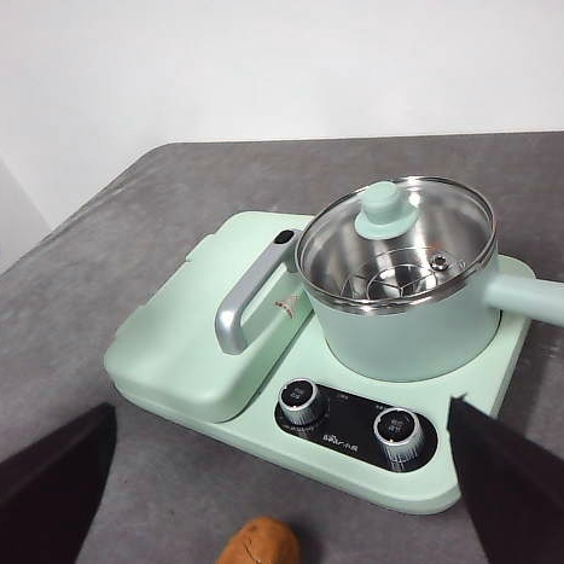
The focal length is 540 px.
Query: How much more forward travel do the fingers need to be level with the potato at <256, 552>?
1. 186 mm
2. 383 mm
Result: 1
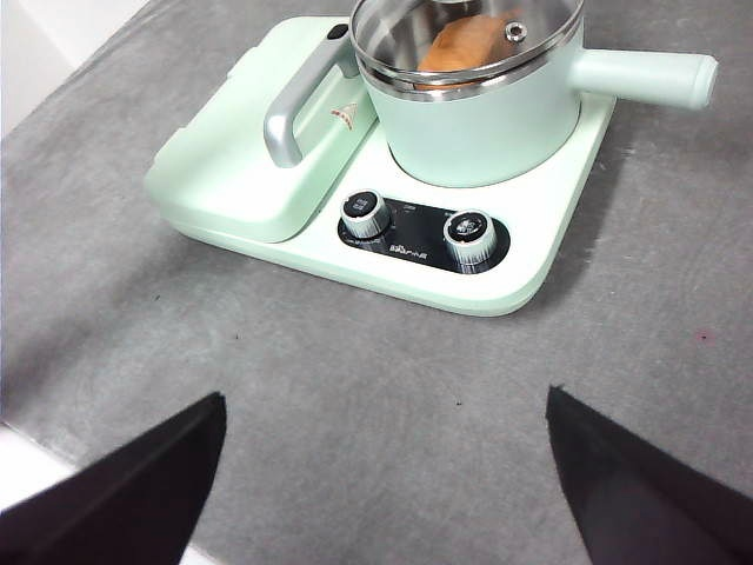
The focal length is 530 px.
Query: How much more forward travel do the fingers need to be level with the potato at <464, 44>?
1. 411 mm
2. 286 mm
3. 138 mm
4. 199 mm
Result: 2
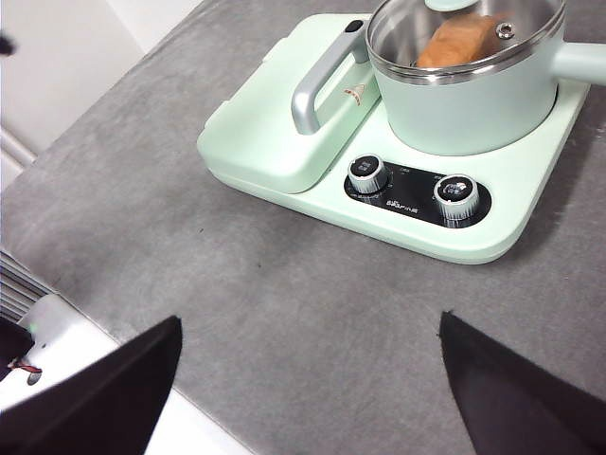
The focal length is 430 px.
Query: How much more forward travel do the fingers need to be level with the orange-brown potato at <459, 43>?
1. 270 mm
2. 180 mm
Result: 1
